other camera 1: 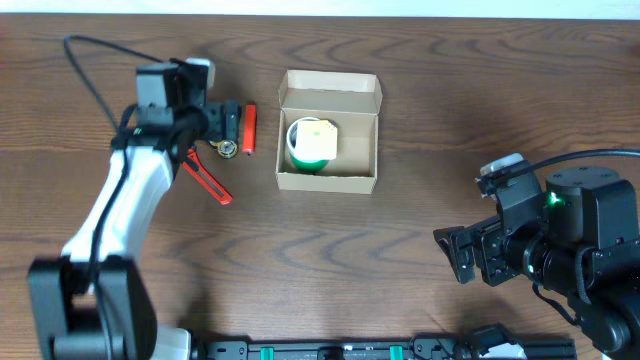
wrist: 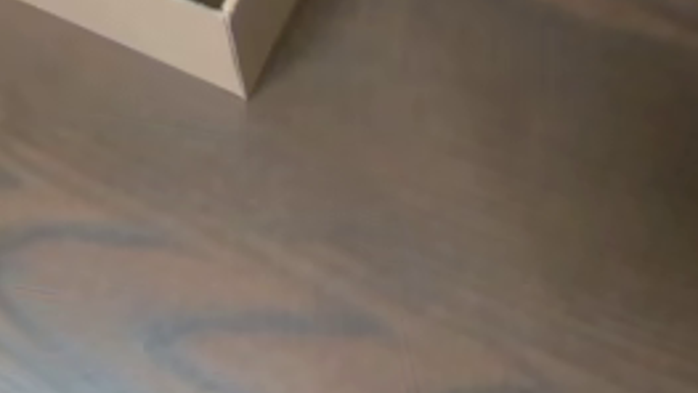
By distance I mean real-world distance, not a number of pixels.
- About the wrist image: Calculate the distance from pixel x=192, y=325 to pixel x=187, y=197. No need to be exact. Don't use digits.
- sixty-four millimetres
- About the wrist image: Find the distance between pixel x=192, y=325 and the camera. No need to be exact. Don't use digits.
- four hundred eleven millimetres
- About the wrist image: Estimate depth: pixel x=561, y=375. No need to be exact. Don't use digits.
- four hundred thirteen millimetres
